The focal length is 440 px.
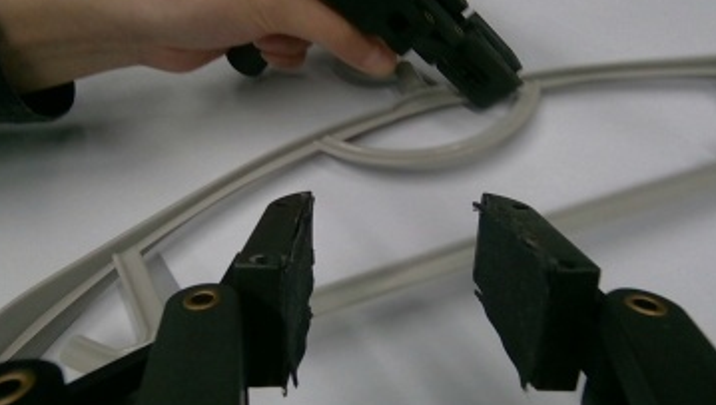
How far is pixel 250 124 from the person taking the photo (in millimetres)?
245

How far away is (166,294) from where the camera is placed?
0.190 m

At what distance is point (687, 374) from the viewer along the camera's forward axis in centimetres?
5.5

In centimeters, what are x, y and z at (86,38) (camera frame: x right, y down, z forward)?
(-12.3, -7.4, 19.2)

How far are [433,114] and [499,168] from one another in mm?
49

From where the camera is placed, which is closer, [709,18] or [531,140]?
[531,140]

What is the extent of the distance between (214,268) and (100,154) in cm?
11.0

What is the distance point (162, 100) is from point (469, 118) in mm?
184

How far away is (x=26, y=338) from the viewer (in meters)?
0.182

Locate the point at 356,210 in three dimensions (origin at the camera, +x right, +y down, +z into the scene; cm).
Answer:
(-0.1, 0.4, 20.5)

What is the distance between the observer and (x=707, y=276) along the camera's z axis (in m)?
0.173

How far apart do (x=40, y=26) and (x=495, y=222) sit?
0.211 metres

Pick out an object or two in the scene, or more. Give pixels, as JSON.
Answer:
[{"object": "hanger", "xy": [230, 188]}]

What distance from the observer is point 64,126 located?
0.851 feet

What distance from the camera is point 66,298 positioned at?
0.190 m

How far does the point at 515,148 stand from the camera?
0.715 ft

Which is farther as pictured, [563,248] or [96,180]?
[96,180]

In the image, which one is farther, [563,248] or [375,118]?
[375,118]
